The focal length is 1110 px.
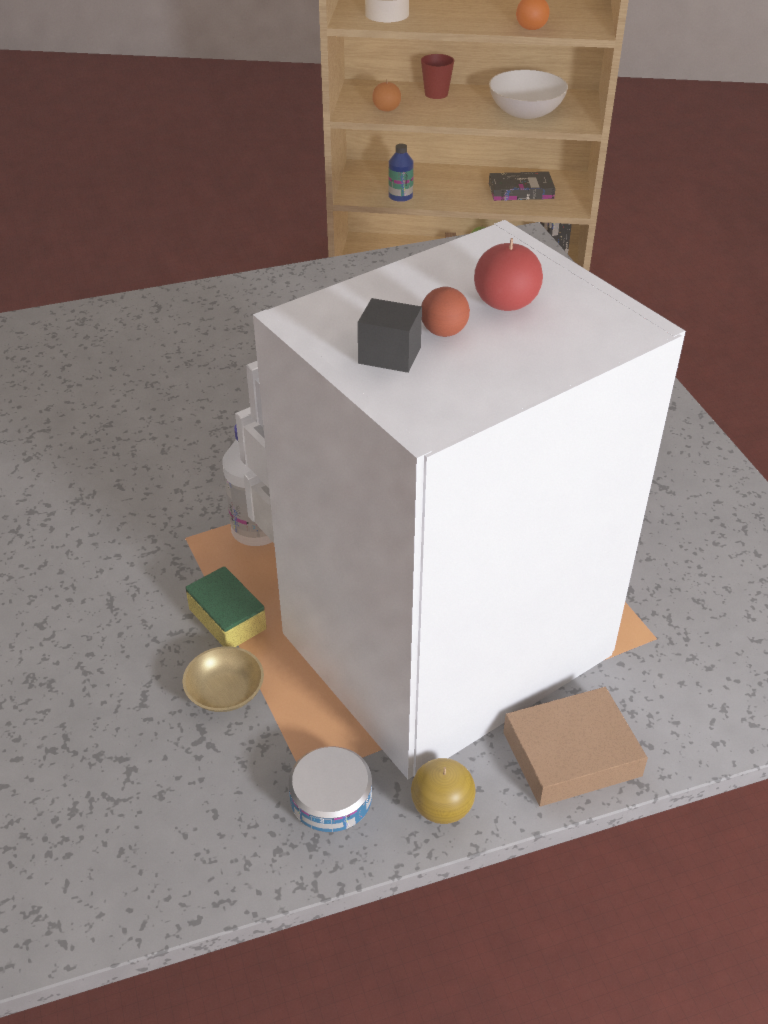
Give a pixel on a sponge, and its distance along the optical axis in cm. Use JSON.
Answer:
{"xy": [226, 607], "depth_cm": 128.5}

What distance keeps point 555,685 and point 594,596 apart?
0.129m

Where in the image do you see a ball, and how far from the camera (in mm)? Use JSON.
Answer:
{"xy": [445, 311], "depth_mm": 949}

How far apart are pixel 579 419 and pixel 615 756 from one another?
38.6 cm

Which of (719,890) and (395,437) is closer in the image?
(395,437)

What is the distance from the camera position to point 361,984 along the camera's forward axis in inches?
64.20

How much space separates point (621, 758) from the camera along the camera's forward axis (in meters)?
1.141

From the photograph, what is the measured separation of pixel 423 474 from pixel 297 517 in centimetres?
27.3

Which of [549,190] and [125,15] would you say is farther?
[125,15]

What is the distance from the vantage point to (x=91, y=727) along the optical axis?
1211mm

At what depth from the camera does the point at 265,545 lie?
1.417m

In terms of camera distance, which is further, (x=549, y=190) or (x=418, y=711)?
(x=549, y=190)

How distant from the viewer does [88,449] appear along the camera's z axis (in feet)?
5.105

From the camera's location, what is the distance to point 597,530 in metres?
1.093

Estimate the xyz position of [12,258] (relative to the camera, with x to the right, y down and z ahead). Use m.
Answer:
(-1.055, -0.720, 3.137)

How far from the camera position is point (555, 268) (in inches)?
41.94

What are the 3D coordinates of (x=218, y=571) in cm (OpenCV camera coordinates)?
(-19.9, 7.1, 132.7)

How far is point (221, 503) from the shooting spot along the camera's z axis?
58.06 inches

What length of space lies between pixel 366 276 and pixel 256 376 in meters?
0.159
